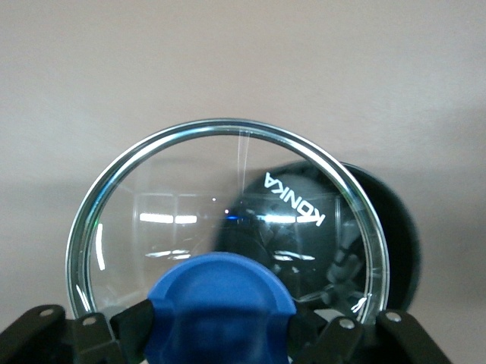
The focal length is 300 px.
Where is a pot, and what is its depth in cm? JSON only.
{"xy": [396, 236], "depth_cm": 29.0}
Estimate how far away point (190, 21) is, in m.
0.295
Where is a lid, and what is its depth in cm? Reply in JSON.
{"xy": [182, 205], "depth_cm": 28.4}
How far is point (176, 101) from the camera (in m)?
0.302
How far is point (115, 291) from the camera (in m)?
0.275
